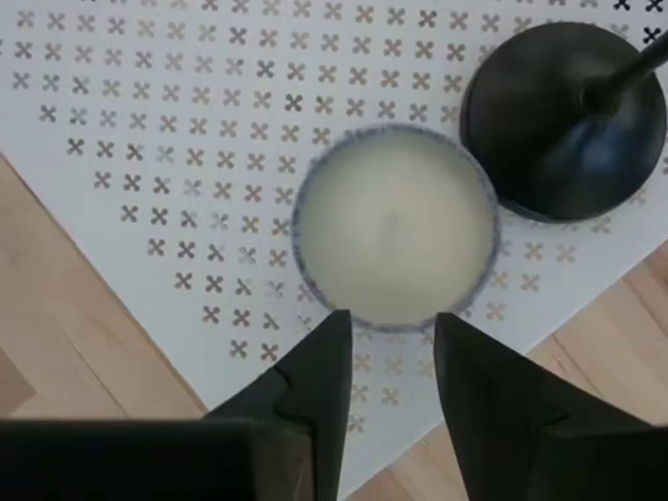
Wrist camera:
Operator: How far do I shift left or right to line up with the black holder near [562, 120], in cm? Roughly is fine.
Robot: 5 cm to the right, more or less.
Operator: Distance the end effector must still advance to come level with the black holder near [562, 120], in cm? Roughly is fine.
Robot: That'd be 5 cm.
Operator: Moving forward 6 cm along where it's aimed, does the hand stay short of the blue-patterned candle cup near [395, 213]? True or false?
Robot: False
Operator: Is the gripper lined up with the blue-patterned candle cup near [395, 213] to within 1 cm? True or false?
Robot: False
